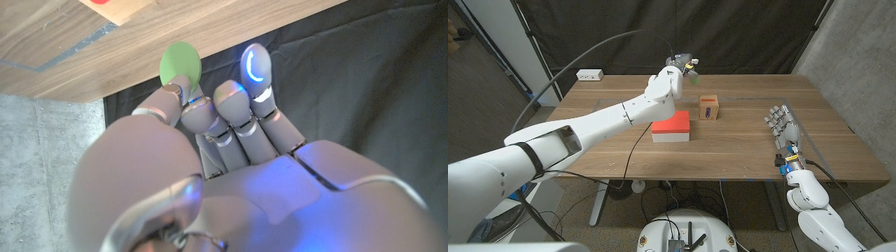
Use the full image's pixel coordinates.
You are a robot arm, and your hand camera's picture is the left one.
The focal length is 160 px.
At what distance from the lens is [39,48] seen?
1.140 ft

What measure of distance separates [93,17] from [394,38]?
0.696m

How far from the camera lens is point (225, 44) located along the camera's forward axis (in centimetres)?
49.5

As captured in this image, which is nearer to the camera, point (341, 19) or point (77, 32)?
point (77, 32)

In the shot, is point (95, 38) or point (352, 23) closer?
point (95, 38)

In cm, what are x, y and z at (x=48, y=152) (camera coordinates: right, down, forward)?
(-62.8, 7.7, 56.9)

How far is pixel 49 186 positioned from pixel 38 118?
0.229 m

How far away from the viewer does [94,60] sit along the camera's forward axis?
1.397 feet

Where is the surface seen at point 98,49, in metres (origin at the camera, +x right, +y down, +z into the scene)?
(-0.306, -0.185, 0.390)

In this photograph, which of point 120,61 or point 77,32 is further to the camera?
point 120,61

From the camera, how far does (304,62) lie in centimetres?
45.8

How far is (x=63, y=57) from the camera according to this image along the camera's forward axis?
38.9cm

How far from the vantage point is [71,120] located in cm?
64.5

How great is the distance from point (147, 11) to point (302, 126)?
18.41 inches

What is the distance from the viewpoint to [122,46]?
399 mm

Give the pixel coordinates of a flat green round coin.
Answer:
(180, 64)

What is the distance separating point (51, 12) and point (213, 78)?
38.3 centimetres

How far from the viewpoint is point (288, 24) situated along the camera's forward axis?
0.467 meters
